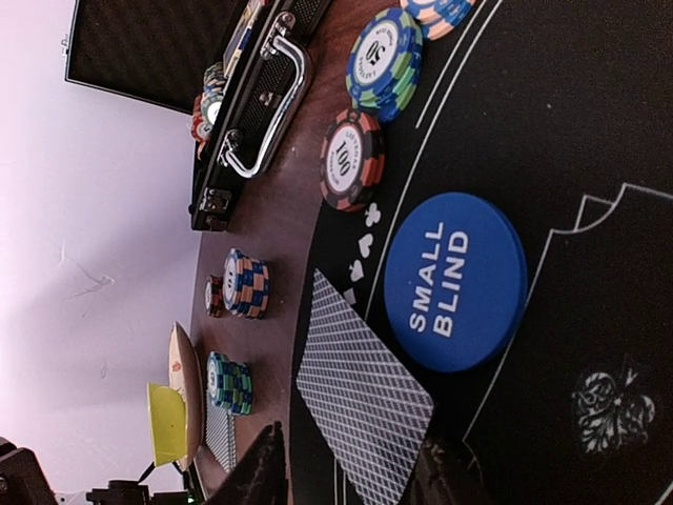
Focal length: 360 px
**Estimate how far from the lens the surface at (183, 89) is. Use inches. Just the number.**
16

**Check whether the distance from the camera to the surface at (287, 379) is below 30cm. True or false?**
True

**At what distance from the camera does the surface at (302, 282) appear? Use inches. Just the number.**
7

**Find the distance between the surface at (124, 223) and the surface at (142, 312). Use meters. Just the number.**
0.14

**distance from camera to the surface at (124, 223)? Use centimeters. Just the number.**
45

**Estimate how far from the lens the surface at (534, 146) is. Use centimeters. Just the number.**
7

